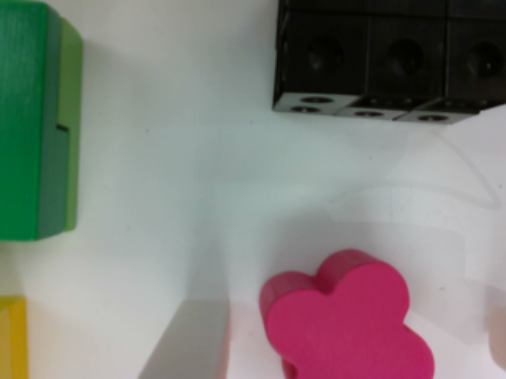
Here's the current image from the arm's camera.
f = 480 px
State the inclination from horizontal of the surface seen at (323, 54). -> ~7°
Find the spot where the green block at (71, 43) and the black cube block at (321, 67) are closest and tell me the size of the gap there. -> ~5.8 cm
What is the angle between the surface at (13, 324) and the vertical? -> ~1°
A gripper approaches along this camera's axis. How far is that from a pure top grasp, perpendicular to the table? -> ~3°
